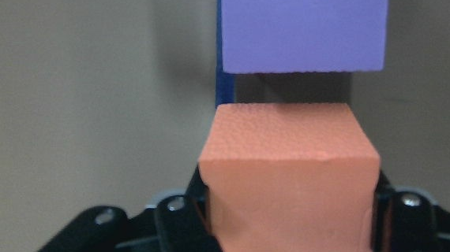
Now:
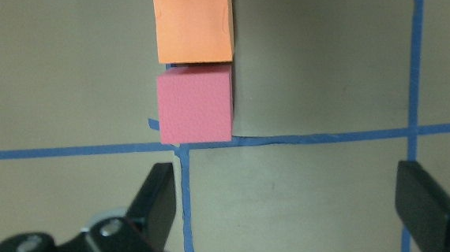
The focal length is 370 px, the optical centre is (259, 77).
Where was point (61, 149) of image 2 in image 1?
out of view
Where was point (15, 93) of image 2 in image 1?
out of view
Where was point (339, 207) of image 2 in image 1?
out of view
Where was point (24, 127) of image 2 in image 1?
out of view
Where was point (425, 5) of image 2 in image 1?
out of view
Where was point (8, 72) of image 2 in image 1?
out of view
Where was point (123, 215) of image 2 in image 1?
on the gripper
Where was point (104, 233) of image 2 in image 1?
on the gripper
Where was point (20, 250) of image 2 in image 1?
on the gripper
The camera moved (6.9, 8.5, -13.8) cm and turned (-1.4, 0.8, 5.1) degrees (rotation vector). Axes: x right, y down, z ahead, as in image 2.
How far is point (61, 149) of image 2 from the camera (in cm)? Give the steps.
In image 1: out of view, so can't triangulate
Depth ≈ 37.1 cm
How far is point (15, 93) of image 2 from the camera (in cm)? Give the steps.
In image 1: out of view, so can't triangulate
Depth ≈ 35.6 cm
